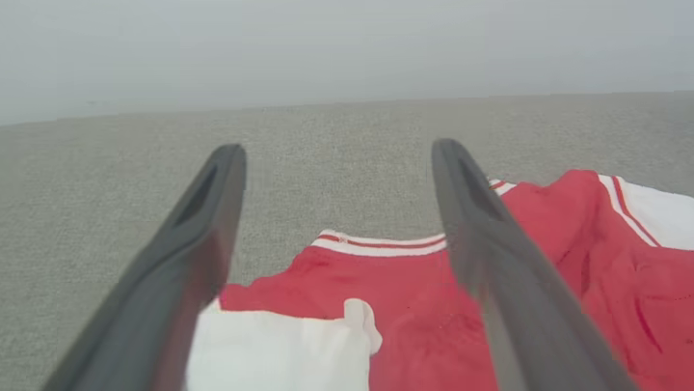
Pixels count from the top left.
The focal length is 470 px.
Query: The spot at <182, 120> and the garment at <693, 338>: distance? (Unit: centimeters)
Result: 41.2 centimeters
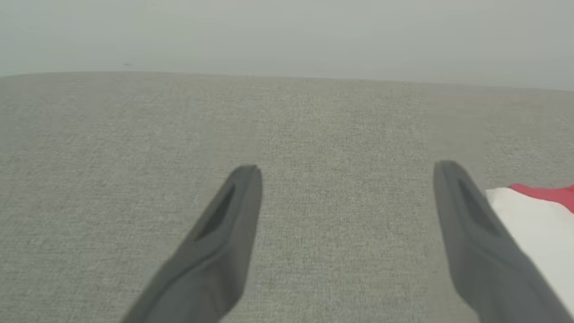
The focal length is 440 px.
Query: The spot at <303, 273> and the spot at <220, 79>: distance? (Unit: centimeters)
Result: 28.0 centimeters
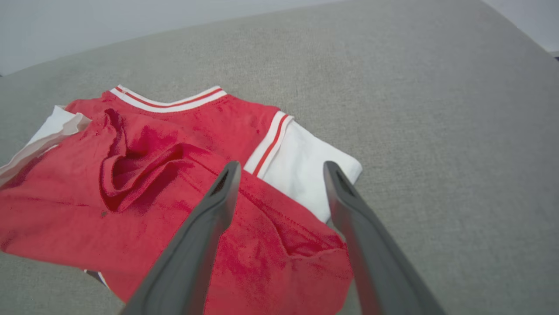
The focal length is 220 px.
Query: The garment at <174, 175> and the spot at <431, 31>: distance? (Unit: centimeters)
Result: 34.6 centimeters
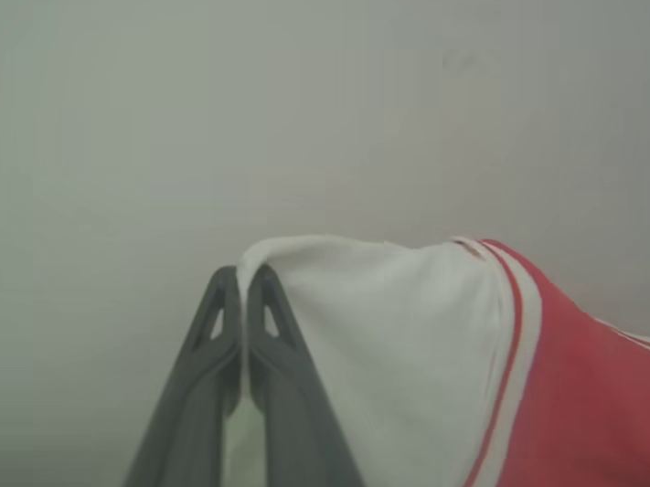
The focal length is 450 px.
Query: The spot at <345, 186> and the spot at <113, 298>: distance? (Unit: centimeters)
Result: 18.4 centimeters
